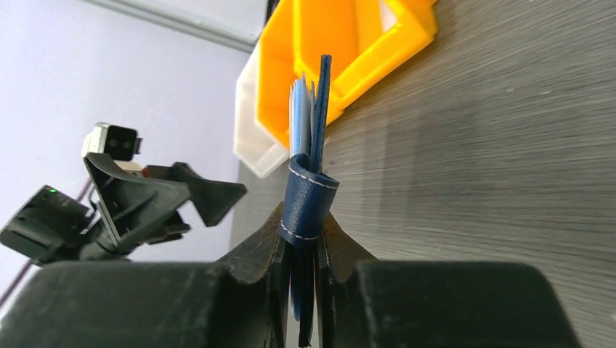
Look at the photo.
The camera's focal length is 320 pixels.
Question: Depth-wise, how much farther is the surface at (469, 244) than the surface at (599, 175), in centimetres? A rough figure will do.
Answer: 6

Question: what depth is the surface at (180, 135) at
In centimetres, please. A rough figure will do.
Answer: 79

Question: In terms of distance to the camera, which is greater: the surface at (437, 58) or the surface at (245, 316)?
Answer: surface at (437, 58)

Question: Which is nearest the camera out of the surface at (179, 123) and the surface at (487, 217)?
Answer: surface at (487, 217)

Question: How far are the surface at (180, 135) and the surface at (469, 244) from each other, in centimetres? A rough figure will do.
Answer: 74

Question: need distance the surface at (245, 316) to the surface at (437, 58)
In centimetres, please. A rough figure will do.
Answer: 27

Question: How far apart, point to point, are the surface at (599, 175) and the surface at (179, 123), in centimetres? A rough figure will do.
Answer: 80

